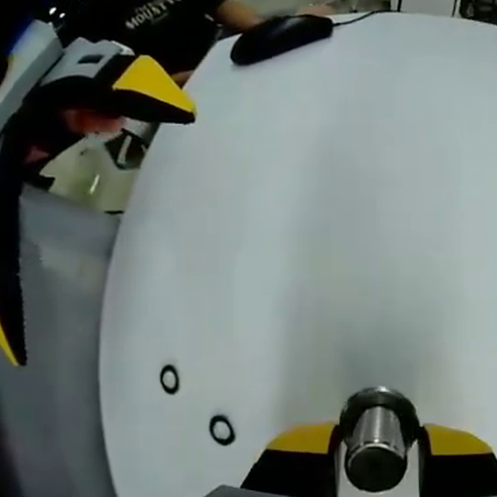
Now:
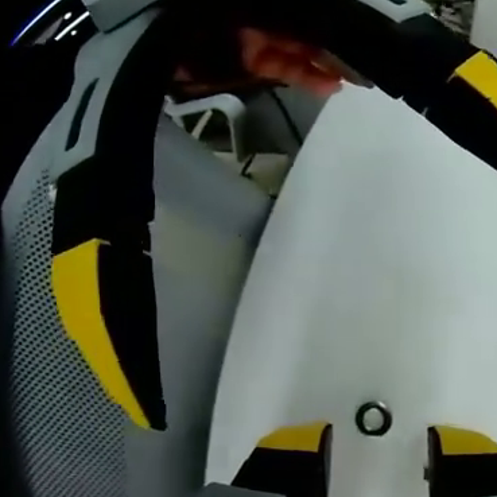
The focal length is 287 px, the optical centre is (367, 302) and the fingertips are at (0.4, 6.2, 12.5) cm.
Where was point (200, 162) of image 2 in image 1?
[58, 206]
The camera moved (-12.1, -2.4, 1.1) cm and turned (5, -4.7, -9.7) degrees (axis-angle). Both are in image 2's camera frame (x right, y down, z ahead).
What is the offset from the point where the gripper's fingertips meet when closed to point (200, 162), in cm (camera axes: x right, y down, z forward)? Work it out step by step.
In image 1: (58, 206)
Lens distortion: too large to triangulate
Estimated depth ≈ 13.3 cm
Right of the camera ≈ -9.9 cm
Down from the camera ≈ -8.3 cm
Offset = (right, down, depth) - fingertips = (-9.9, -8.3, 13.3) - (0.4, 6.2, 12.5) = (-10.3, -14.5, 0.8) cm
Between the fingers? no
